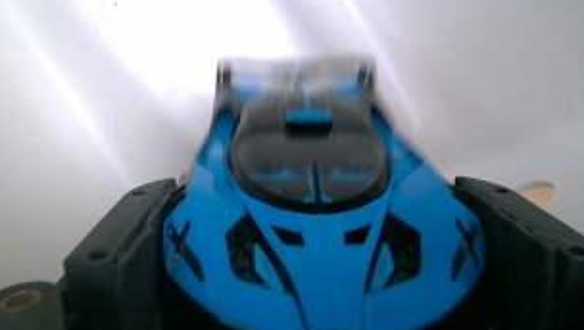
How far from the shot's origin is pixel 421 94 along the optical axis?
24.1cm

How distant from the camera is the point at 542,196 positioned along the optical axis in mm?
256

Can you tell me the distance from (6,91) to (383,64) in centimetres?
19.2

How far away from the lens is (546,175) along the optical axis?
10.13 inches

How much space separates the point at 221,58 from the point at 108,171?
8.1cm

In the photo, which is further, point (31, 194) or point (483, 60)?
point (483, 60)

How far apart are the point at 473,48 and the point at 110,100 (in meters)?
0.206

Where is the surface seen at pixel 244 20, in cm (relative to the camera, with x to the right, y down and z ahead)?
(-2.5, -7.6, 22.1)

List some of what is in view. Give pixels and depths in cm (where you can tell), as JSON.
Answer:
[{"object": "white wall", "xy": [16, 137], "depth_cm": 19.2}, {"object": "blue toy car", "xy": [323, 233]}]

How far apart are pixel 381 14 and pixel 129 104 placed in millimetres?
146

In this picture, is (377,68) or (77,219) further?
(377,68)

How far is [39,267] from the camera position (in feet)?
0.626

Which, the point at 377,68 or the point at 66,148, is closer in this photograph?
the point at 66,148

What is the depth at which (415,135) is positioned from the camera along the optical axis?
0.785ft

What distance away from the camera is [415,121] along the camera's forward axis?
0.786ft

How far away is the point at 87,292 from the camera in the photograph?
64mm

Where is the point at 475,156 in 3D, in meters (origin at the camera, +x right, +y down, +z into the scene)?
(0.107, -0.005, 0.247)

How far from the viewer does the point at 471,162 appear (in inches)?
9.68
